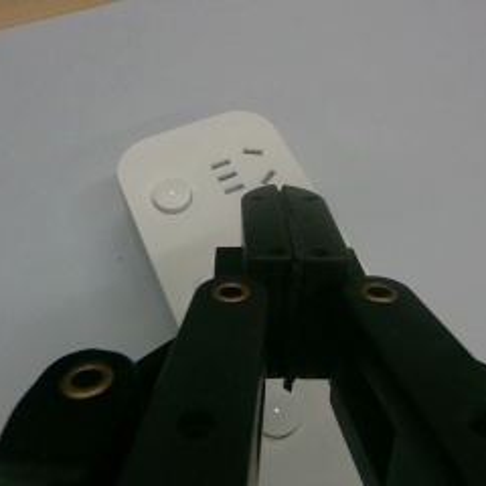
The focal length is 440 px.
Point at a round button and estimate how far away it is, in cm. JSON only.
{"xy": [171, 193], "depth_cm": 16.6}
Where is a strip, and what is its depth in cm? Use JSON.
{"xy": [189, 169], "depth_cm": 17.5}
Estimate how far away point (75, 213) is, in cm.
20.1
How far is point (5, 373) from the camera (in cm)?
16.6
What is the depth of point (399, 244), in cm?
19.6
